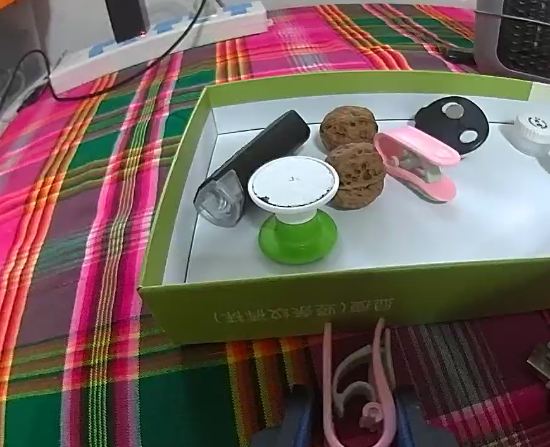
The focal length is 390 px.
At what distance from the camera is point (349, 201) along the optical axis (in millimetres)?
168

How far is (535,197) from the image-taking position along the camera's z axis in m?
0.173

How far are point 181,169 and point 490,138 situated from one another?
0.178 meters

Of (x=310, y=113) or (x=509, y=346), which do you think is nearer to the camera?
(x=509, y=346)

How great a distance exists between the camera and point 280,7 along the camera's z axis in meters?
0.523

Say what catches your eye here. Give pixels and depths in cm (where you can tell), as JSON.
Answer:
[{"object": "plaid-covered bench", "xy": [68, 374], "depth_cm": 14.0}, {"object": "green tray", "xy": [416, 298], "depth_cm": 11.8}, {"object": "green-and-white knob", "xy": [294, 213], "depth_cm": 13.7}, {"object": "black oval fob", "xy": [452, 122], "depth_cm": 19.2}, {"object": "pink clip", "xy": [416, 165], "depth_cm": 17.3}, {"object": "black torch", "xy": [252, 165]}]

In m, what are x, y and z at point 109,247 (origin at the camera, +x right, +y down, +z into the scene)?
(-0.085, 0.009, 0.188)

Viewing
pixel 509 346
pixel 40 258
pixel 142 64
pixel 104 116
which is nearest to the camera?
pixel 509 346

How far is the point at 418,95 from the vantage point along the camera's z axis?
216 mm

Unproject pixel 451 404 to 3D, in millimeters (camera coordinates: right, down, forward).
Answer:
(58, 60, 110)

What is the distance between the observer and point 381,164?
168mm

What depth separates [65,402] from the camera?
0.132 meters

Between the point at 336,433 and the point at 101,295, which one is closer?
the point at 336,433

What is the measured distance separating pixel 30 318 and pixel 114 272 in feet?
0.172

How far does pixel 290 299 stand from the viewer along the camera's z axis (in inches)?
4.64

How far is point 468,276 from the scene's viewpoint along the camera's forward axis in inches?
4.31

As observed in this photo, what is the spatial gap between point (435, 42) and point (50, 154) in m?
0.369

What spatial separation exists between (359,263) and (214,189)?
6.7cm
